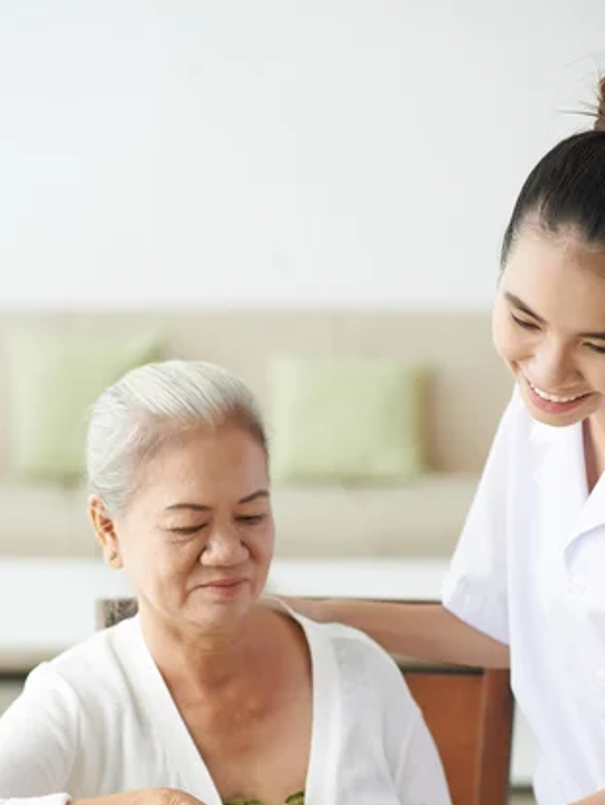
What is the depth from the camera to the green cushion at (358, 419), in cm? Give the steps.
Edge pixels: (269, 419), (424, 419)
True span across the line of sight ~ 35.8 cm
Apparent span = 424 - 269 = 155 px
Focal length ~ 2560 px
Distance = focal length * true span / apparent span = 2560 * 35.8 / 155 = 591.3 cm
